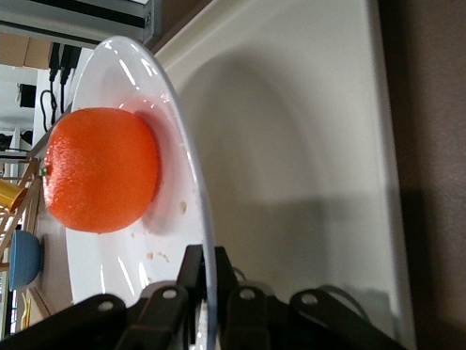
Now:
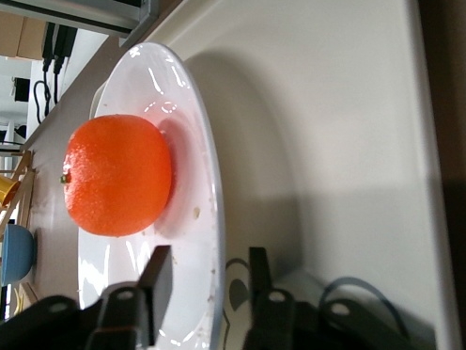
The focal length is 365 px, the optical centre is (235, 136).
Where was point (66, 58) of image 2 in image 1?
[72, 70]
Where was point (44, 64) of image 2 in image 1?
[51, 74]
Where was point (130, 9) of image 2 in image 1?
[134, 30]
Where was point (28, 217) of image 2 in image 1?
[35, 224]
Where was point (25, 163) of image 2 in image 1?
[32, 170]
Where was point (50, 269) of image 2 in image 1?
[57, 275]
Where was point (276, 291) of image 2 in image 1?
on the gripper
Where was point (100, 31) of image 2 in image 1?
hidden
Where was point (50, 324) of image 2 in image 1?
on the gripper
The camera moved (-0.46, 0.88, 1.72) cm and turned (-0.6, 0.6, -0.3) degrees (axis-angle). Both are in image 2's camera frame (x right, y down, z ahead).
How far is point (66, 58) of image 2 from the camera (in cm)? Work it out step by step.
Same point in image 1: (72, 70)
Lens distortion: small
Corrected for the turn = (72, 70) rotated by (0.6, -0.6, 0.3) degrees = (67, 65)
Parallax in y = 65 - 58 = 7 px, too small to triangulate
Estimated depth: about 68.6 cm
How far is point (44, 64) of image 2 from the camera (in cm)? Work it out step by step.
Same point in image 1: (51, 74)
Lens distortion: small
Corrected for the turn = (51, 74) rotated by (0.6, -0.6, 0.3) degrees = (46, 69)
Parallax in y = 69 - 64 = 5 px, too small to triangulate
Estimated depth: about 81.1 cm
